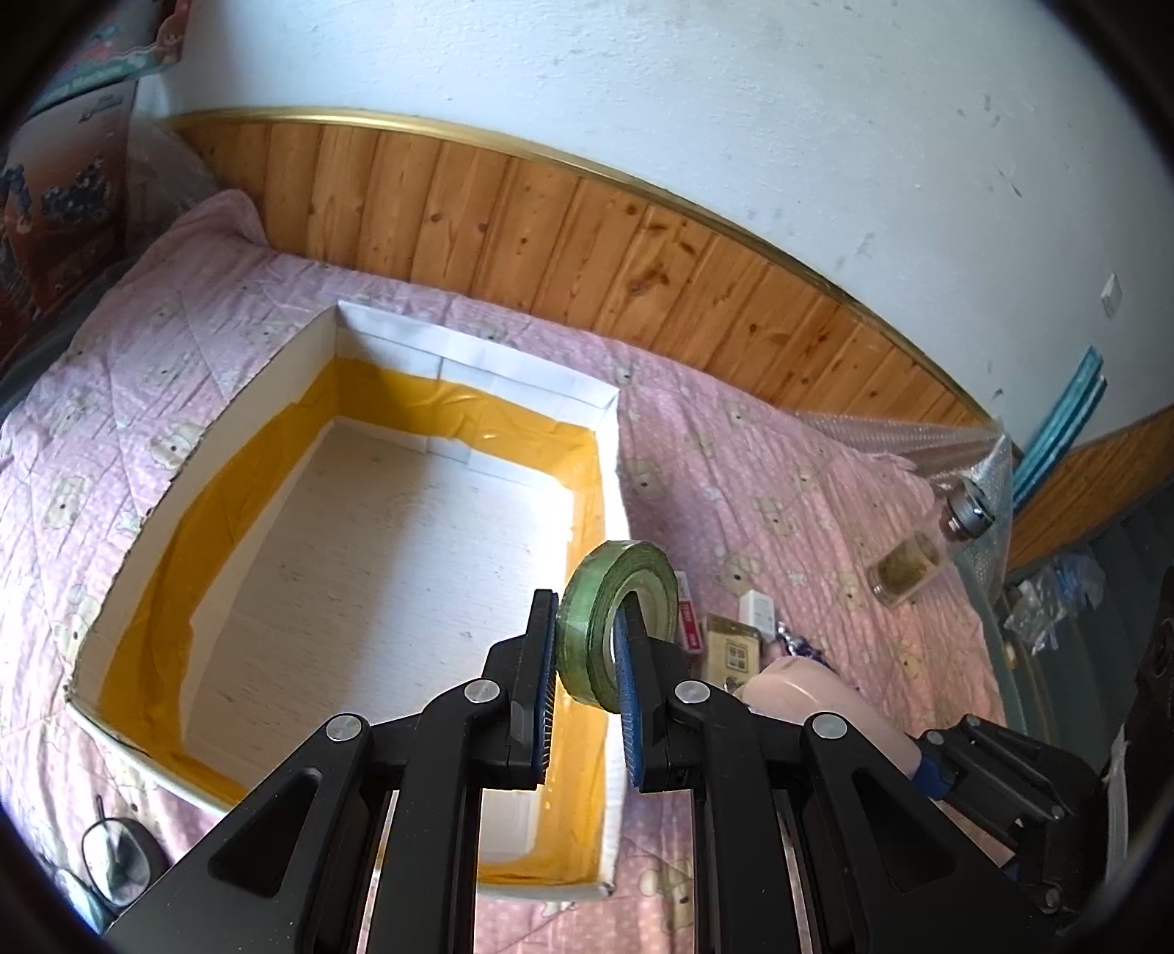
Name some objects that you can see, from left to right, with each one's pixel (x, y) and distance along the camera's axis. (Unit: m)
1. white cardboard box: [378, 577]; 0.285 m
2. small white box: [756, 610]; 0.365 m
3. glass bottle: [960, 513]; 0.379 m

